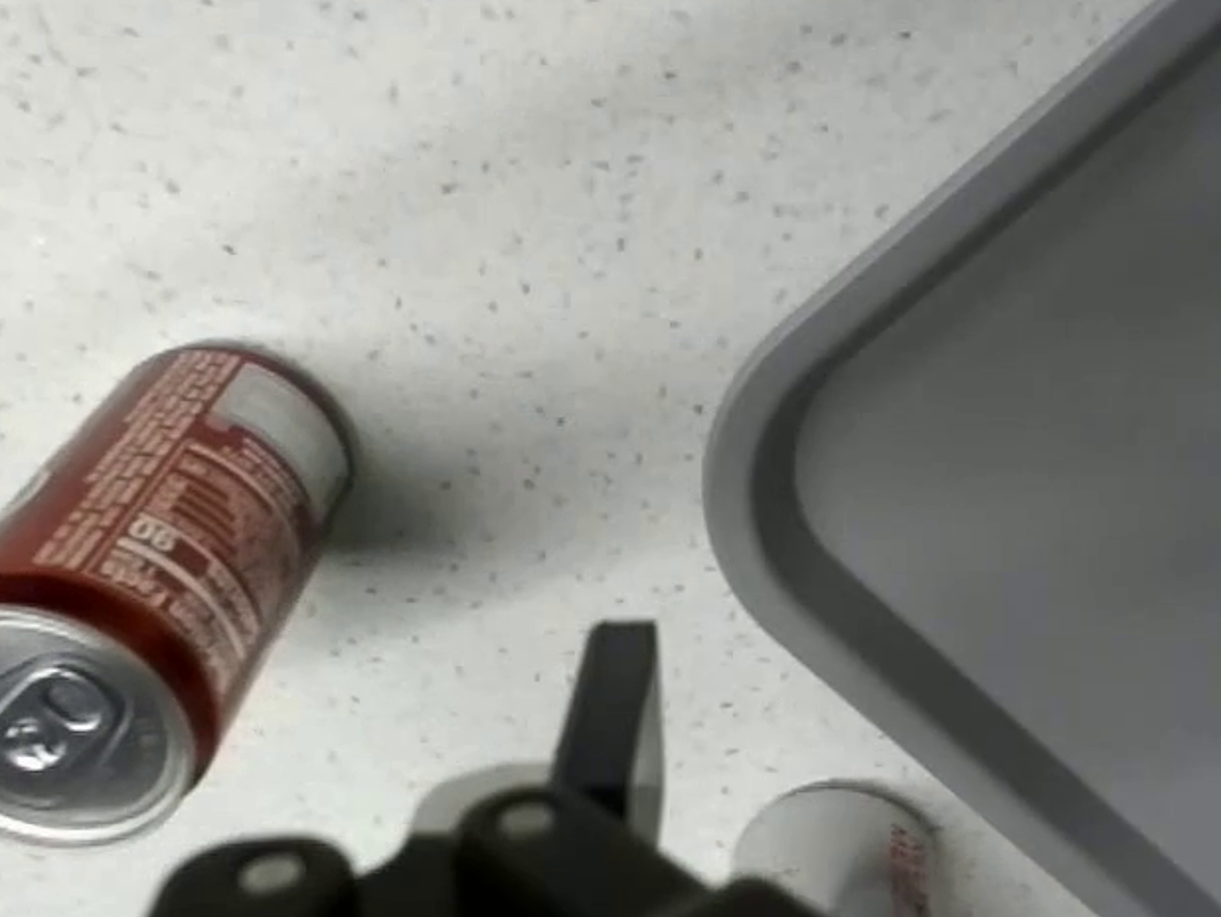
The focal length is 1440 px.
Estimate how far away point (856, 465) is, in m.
0.334
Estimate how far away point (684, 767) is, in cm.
38.7
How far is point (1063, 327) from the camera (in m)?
0.315
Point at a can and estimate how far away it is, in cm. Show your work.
Position in the image: (83, 645)
Edge pixels: (20, 497), (239, 699)
Span in pixels = sqrt((239 - 20)^2 + (699 - 497)^2) = 298 px
True span ≈ 5.4 cm
Distance from the camera = focal length * true span / span in pixels = 1440 * 5.4 / 298 = 26.1 cm
